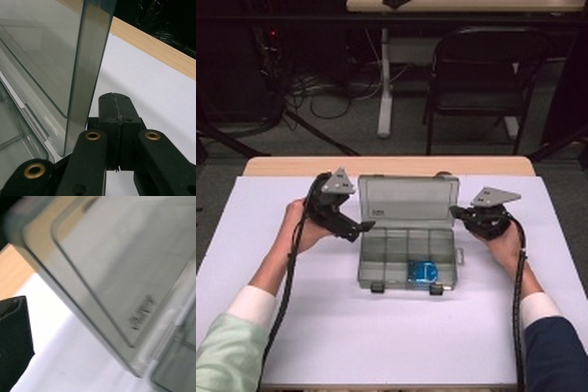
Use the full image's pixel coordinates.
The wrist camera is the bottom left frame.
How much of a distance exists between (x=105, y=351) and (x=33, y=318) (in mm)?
91

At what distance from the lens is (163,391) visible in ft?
0.605

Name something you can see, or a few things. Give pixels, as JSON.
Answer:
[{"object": "open lid", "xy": [133, 252]}]

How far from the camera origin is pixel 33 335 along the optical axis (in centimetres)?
26.1

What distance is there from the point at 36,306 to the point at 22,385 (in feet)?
0.275

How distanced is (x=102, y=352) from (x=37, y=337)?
72 millimetres

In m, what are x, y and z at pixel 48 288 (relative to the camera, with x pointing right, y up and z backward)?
(-0.054, 0.006, -0.290)

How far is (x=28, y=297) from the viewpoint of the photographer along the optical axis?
0.292 meters

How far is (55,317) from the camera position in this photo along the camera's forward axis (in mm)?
266

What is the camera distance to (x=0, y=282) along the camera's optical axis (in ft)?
1.146

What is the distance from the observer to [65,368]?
230 mm

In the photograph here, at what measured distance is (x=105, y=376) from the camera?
21.4 cm

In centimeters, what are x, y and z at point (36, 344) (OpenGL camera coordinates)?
(-6.0, -5.0, -25.4)

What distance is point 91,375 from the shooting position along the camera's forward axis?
21.9 cm
